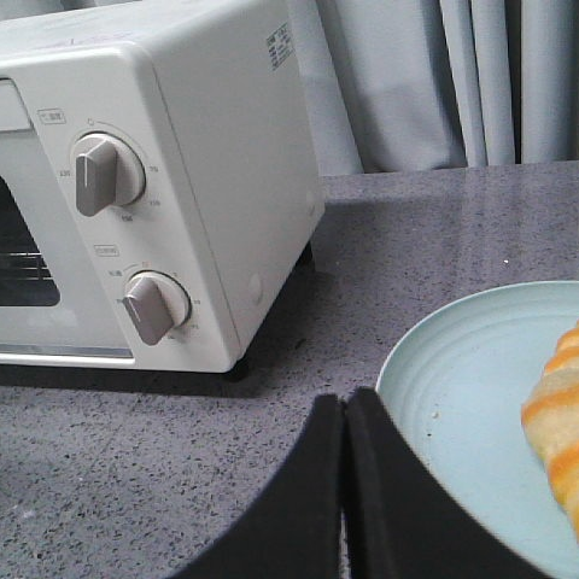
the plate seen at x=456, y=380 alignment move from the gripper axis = right 6.4 centimeters, down 10.5 centimeters
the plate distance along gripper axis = 19.9 centimeters
